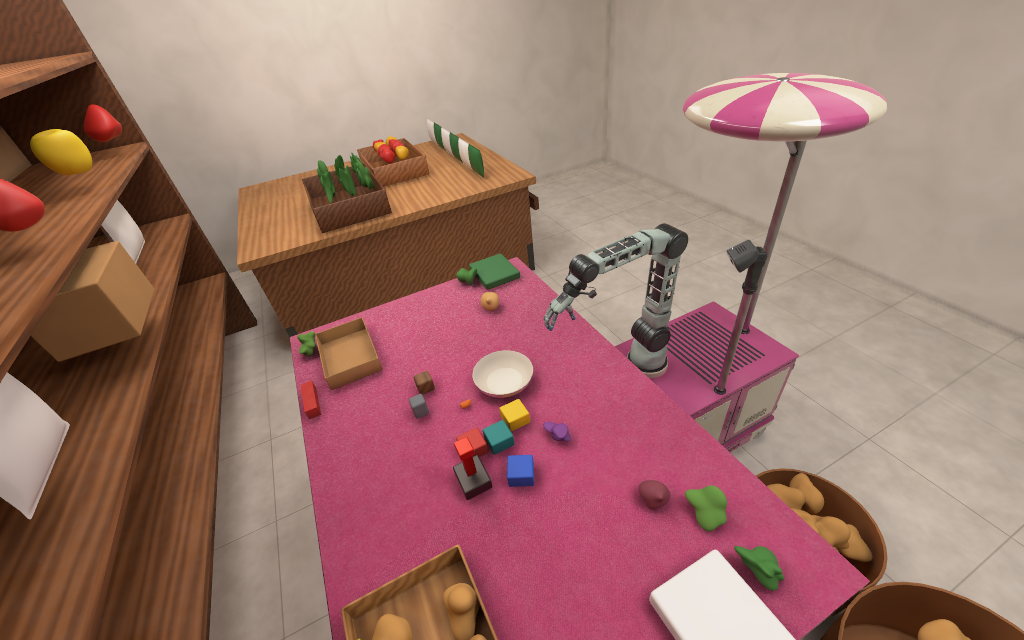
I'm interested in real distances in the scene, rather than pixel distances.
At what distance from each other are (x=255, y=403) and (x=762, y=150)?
15.214ft

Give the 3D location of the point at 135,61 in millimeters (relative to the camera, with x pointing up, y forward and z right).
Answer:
(2044, 3436, -2977)

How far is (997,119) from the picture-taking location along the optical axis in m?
2.539

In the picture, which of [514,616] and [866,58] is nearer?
[514,616]

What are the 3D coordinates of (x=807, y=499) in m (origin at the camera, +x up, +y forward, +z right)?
(-0.733, 1.775, 1.207)

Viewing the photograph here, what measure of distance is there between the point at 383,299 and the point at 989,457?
3.766m

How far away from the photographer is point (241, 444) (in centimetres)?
277.0

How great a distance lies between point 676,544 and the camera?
130.5 cm

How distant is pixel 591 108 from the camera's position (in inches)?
214.95

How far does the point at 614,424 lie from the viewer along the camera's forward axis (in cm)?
166.1

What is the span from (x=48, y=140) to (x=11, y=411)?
4.748 feet

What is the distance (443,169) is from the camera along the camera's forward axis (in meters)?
3.775

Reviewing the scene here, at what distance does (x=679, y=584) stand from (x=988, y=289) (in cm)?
328.5

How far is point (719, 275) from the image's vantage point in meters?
3.642

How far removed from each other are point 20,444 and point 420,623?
1163mm

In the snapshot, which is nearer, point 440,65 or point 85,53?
point 85,53

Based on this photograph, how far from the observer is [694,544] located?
130.0 cm

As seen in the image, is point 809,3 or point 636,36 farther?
point 636,36

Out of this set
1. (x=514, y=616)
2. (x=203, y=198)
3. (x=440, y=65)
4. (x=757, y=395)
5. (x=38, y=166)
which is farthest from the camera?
(x=440, y=65)

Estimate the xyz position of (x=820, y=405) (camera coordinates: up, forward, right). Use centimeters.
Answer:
(-50.2, 254.9, 181.0)

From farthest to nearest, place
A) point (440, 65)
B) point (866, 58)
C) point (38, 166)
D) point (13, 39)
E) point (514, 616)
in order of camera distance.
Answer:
point (440, 65), point (866, 58), point (38, 166), point (13, 39), point (514, 616)

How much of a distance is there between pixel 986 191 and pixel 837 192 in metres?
0.874

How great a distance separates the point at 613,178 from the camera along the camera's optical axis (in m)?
5.453
